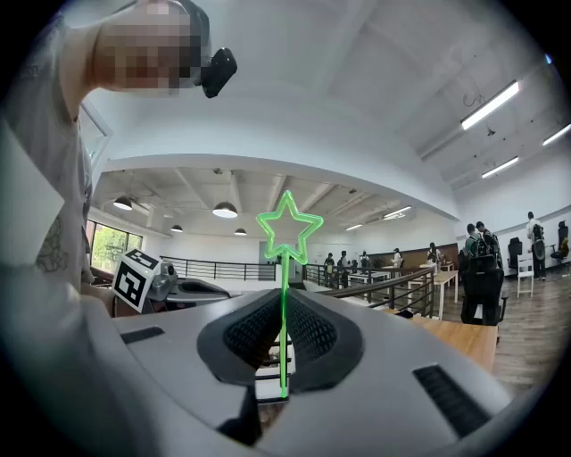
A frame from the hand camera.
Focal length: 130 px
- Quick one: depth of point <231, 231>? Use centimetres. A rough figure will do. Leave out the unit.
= 599
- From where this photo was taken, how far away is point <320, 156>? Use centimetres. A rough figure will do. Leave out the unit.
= 127
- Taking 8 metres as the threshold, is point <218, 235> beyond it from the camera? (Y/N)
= N
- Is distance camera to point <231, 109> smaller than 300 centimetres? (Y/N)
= Y
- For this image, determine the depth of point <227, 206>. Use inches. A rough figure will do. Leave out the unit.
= 98
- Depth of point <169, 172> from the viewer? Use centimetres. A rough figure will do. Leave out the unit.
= 312
